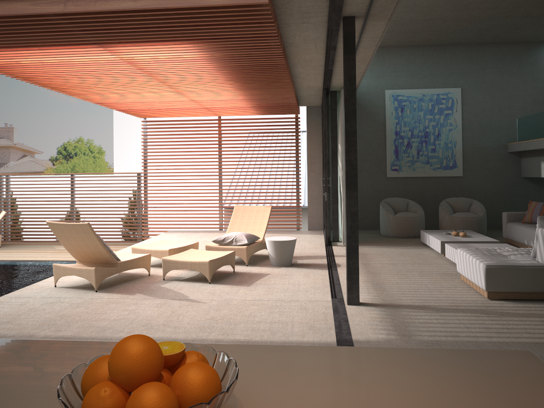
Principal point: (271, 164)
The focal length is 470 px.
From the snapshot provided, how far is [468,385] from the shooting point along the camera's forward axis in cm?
97

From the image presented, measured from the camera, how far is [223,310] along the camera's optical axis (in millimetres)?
4704

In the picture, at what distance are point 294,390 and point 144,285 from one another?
524 cm

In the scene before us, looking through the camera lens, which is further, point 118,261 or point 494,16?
point 494,16

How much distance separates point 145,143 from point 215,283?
663 centimetres

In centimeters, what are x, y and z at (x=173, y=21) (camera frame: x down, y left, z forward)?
(-134, 93, 441)

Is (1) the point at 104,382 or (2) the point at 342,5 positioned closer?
(1) the point at 104,382

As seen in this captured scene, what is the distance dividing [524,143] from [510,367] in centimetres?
1010

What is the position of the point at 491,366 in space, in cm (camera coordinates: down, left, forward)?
(46, -50, 107)

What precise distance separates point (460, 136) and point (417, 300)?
22.8 ft

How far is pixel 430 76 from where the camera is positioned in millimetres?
10986

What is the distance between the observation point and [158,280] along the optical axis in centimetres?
606

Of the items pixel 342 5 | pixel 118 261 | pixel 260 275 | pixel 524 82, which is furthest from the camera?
pixel 524 82

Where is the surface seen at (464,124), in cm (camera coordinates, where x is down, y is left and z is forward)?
(-94, -447, 1089)

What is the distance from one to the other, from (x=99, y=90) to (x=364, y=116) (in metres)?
6.03

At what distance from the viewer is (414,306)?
15.4 feet

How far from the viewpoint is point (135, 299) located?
16.9 ft

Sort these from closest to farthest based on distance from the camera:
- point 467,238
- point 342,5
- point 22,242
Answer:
point 342,5
point 467,238
point 22,242

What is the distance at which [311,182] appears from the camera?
36.8 ft

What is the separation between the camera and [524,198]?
35.2 ft

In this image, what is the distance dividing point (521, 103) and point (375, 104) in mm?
3314

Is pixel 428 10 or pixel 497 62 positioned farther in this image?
pixel 497 62

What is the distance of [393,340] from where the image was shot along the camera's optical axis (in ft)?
12.3
